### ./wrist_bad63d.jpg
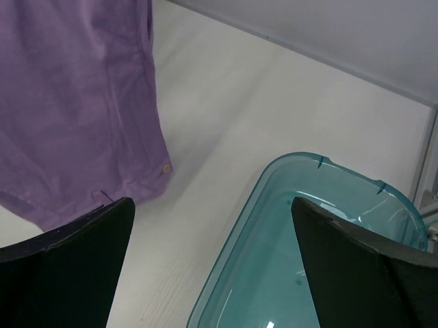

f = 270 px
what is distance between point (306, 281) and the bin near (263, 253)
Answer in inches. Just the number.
3.1
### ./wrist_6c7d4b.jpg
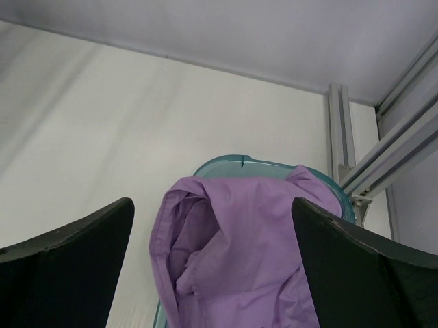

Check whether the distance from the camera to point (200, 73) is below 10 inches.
no
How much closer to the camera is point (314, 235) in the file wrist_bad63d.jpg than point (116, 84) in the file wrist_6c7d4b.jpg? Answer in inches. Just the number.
19.3
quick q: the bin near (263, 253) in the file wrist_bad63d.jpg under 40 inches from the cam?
yes
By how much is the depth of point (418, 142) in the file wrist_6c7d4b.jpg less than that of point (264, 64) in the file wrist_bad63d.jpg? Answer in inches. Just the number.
12.9
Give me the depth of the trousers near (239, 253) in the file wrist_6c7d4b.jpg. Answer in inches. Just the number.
11.3
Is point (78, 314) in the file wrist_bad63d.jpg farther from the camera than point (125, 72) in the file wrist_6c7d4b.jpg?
no
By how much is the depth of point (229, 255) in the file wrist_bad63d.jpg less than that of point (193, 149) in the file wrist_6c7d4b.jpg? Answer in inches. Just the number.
6.1
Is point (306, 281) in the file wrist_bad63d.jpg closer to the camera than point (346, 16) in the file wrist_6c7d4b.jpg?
yes
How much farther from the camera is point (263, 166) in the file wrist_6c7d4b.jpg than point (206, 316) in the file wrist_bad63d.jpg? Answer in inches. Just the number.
2.8
